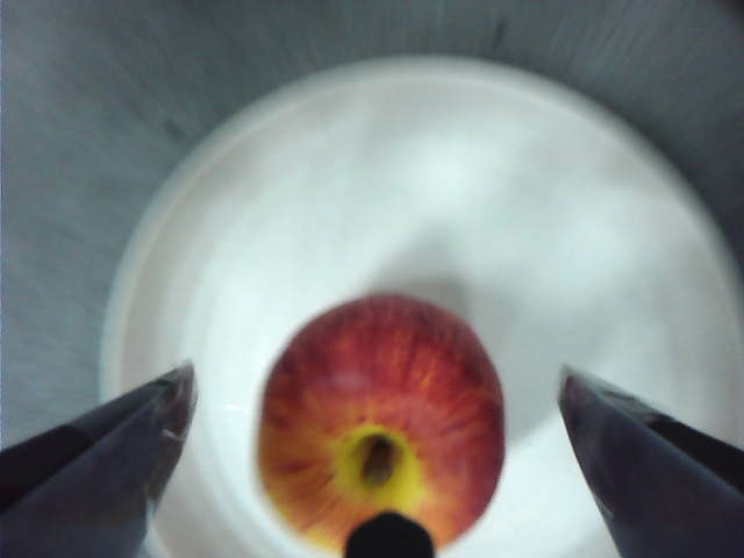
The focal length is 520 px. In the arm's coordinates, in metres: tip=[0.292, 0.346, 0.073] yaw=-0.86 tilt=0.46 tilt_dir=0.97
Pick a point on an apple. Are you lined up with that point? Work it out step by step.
Apple: at (381, 435)
Going straight down, the gripper lands at: (380, 378)
Gap right in the image ≈ 0.002 m
Gap up in the image ≈ -0.012 m
Image right, in the arm's axes = (cos(yaw), sin(yaw)) = (cos(-0.86), sin(-0.86)) = (0.652, -0.758)
Image up, in the arm's axes = (-sin(yaw), cos(yaw)) = (0.758, 0.652)
Move = gap right × image right + gap up × image up = 0.002 × (0.652, -0.758) + (-0.012) × (0.758, 0.652) = (-0.008, -0.009) m
New position = tip + move = (0.292, 0.346) + (-0.008, -0.009) = (0.284, 0.337) m
Distance to move = √((-0.008)² + (-0.009)²) = 0.012 m
Lined up (within 0.02 m)? 0.012 < 0.02, so yes
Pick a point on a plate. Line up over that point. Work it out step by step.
Plate: at (465, 208)
Going straight down, the gripper lands at: (380, 378)
Gap right in the image ≈ 0.023 m
Gap up in the image ≈ 0.053 m
Image right, in the arm's axes = (cos(yaw), sin(yaw)) = (cos(-0.86), sin(-0.86)) = (0.652, -0.758)
Image up, in the arm's axes = (-sin(yaw), cos(yaw)) = (0.758, 0.652)
Move = gap right × image right + gap up × image up = 0.023 × (0.652, -0.758) + 0.053 × (0.758, 0.652) = (0.055, 0.017) m
New position = tip + move = (0.292, 0.346) + (0.055, 0.017) = (0.347, 0.363) m
Distance to move = √(0.055² + 0.017²) = 0.058 m
Lined up already (within 0.02 m)? 0.058 ≥ 0.02, so no
